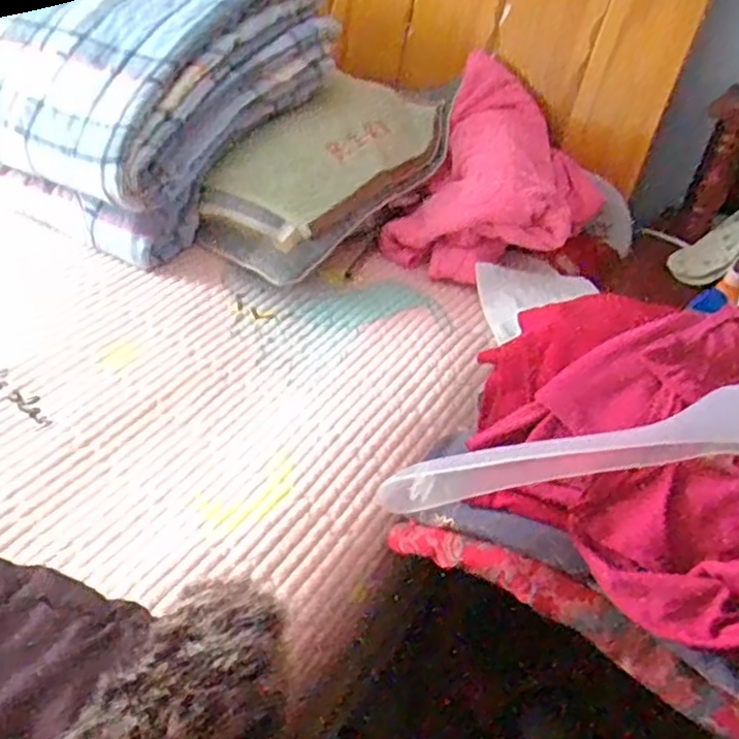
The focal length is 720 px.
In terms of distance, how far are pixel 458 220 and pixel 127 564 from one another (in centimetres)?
46.2

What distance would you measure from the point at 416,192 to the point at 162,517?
48.4 cm

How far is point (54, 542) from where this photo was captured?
0.49m

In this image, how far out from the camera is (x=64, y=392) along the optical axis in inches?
23.31

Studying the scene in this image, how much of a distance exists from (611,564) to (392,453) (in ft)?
0.66

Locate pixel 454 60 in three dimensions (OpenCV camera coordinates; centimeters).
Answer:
(10.7, -38.8, 90.7)

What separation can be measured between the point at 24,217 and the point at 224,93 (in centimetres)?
25.5

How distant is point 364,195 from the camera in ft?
2.43

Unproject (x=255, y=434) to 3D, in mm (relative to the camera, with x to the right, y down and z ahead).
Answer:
(-90, 51, 572)

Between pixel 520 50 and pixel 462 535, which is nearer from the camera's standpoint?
pixel 462 535

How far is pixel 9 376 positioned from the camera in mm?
596

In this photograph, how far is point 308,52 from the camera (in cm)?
77.2

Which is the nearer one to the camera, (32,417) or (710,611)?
(710,611)

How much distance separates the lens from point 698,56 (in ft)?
3.34

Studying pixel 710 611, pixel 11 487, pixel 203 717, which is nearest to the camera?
pixel 203 717

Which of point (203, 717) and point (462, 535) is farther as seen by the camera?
point (462, 535)

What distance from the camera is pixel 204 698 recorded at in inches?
9.89

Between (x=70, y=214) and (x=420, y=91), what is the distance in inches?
18.20

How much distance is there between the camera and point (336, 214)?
0.71 m

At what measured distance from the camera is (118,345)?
0.64 m

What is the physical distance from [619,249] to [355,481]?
488 millimetres

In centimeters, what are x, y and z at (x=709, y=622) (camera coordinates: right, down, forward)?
(17.8, 13.3, 37.9)

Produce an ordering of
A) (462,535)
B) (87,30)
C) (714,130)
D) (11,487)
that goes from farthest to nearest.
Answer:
1. (714,130)
2. (87,30)
3. (11,487)
4. (462,535)
